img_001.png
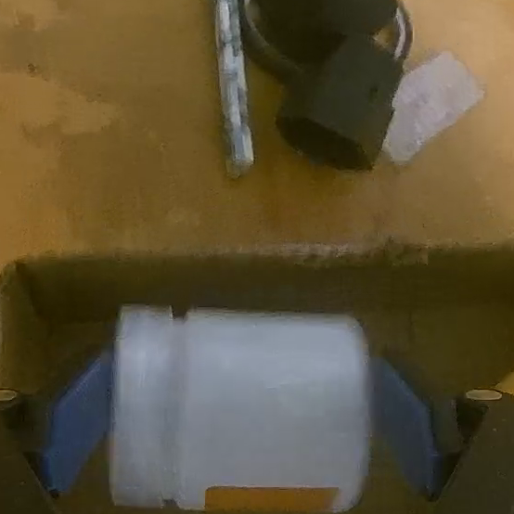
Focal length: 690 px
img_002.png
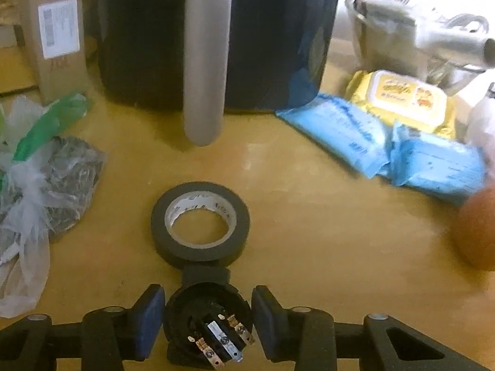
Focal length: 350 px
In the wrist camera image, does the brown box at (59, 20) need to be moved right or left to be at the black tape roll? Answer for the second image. right
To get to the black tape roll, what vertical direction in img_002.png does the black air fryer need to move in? down
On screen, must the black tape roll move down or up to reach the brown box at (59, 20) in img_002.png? up
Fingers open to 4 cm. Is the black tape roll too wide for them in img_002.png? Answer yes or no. yes
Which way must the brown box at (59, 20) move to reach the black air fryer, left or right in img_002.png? right
